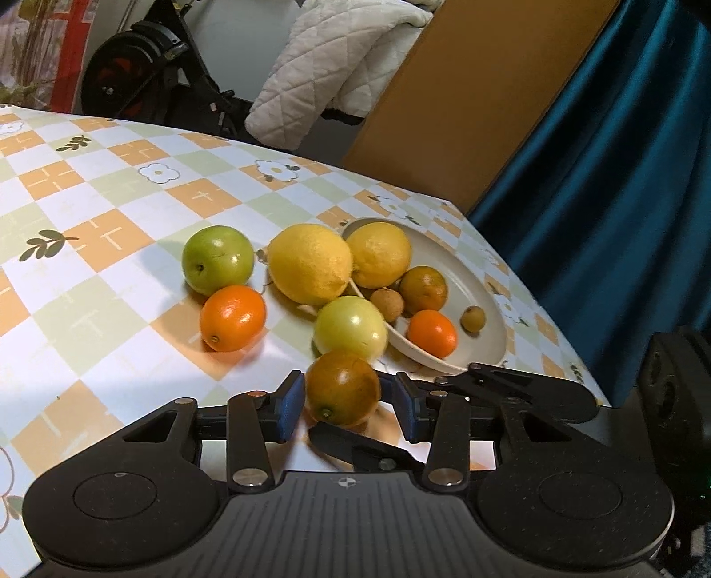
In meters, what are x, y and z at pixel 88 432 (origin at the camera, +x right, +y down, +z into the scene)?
(-0.120, 0.060, 0.110)

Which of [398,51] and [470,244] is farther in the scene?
[398,51]

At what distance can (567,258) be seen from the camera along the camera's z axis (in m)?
0.575

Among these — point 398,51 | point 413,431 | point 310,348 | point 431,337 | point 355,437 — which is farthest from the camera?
point 398,51

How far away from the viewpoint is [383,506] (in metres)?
0.053

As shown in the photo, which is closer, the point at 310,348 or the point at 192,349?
the point at 192,349

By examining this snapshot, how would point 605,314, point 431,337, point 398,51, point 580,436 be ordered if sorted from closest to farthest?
point 580,436 → point 431,337 → point 605,314 → point 398,51

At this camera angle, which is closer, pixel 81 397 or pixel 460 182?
pixel 81 397

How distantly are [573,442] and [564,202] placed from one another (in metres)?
0.659

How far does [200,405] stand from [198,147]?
314 millimetres

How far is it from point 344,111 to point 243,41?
2.076ft

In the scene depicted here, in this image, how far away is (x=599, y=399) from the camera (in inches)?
15.32

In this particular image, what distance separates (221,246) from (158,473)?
0.148 m

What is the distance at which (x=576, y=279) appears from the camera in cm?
56.2

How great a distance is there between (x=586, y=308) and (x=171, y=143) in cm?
74.3

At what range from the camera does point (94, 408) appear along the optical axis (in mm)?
119

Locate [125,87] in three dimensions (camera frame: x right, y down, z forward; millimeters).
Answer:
(-750, -715, 751)

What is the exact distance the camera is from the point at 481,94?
1.764 feet

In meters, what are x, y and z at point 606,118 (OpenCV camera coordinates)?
(0.519, -0.369, 0.442)

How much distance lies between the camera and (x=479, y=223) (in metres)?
0.704

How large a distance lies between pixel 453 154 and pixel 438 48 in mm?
232

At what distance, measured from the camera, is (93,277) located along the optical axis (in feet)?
0.533

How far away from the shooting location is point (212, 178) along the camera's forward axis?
0.301 metres
